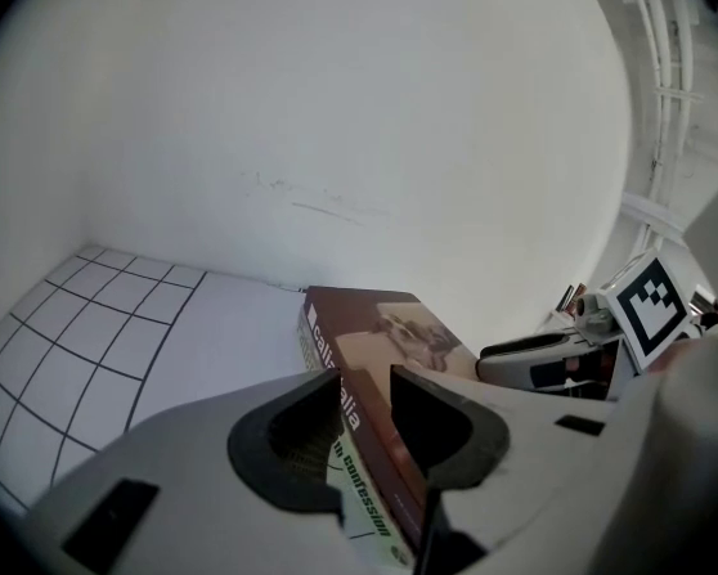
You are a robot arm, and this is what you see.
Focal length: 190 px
the spot at (x=261, y=170) depth = 20.3 cm
the spot at (x=471, y=256) depth = 39.3 cm
the spot at (x=342, y=200) depth = 25.5 cm
the spot at (x=341, y=95) depth = 17.8 cm
the spot at (x=281, y=206) depth = 23.5 cm
